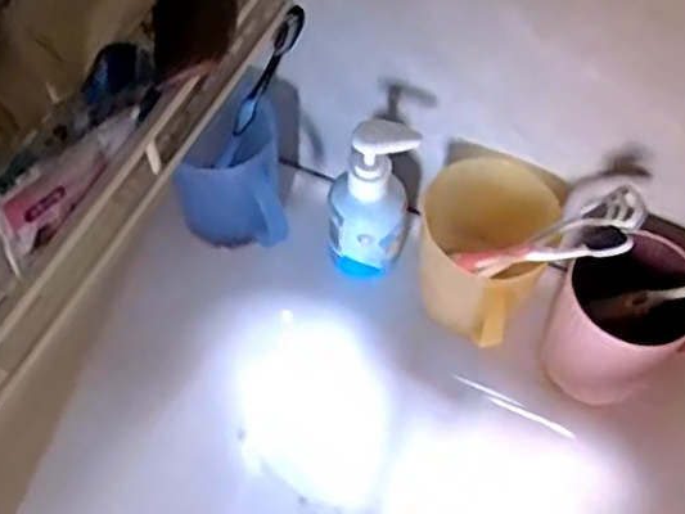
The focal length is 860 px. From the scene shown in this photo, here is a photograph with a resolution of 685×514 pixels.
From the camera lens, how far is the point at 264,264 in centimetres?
65.4

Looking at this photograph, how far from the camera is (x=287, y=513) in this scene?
672mm

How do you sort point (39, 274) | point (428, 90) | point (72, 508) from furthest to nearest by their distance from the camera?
1. point (72, 508)
2. point (428, 90)
3. point (39, 274)

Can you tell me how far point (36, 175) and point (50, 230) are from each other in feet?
0.091

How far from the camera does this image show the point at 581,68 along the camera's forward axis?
48.1cm

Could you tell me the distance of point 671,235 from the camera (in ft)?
1.804

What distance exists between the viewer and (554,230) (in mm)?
530

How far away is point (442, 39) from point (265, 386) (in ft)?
1.010

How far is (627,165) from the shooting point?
0.527 m

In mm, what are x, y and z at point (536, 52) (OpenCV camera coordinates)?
(110, -116, 486)

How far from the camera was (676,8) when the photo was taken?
1.414 ft

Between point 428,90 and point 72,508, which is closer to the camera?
point 428,90

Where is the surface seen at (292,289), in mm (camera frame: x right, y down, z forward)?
(-38, 25, 660)

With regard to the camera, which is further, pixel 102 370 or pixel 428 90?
pixel 102 370

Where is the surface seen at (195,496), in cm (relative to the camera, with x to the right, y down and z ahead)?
(-11.3, 18.5, 66.5)

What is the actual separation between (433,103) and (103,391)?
1.067 feet

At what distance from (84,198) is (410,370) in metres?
0.322

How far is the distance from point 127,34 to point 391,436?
357mm

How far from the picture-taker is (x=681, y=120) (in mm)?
481

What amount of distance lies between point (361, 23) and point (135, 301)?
0.270 m

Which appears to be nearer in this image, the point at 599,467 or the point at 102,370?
the point at 599,467

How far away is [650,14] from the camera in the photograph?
440mm

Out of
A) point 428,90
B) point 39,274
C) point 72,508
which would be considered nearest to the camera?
point 39,274
